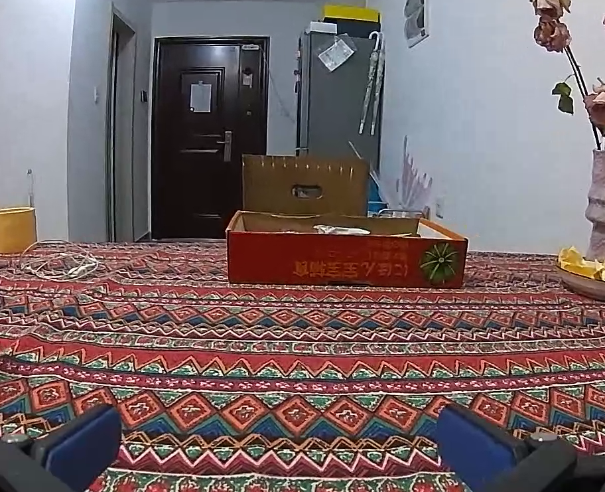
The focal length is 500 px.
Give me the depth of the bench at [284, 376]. 38.3cm
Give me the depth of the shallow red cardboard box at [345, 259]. 65.5cm
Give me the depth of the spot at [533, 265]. 85.3cm
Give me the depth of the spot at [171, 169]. 495.9cm
